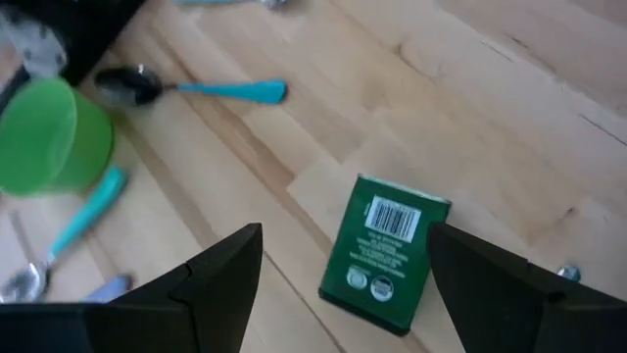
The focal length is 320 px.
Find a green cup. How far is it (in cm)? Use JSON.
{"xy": [41, 137], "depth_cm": 33.3}
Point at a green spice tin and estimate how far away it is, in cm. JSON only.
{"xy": [385, 252], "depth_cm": 18.6}
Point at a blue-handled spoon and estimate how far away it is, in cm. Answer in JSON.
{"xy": [196, 88], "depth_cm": 29.6}
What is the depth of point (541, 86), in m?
0.200
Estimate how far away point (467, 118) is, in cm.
21.2
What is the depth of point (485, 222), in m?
0.197
